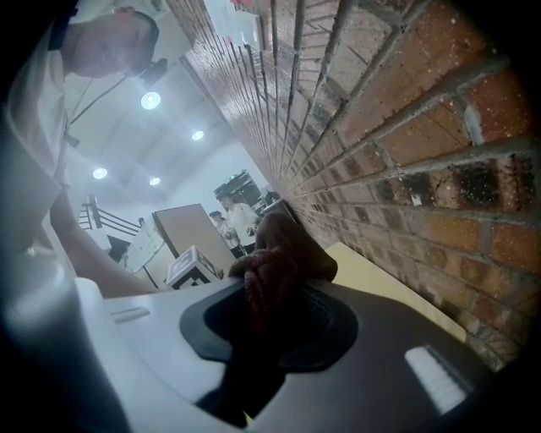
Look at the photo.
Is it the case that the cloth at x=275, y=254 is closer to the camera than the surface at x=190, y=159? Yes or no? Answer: yes
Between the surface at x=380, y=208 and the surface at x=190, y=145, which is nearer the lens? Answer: the surface at x=380, y=208
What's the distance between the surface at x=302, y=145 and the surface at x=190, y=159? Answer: 6.16 m
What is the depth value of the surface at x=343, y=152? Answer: 0.22 m
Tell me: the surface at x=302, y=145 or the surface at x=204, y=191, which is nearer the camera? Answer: the surface at x=302, y=145
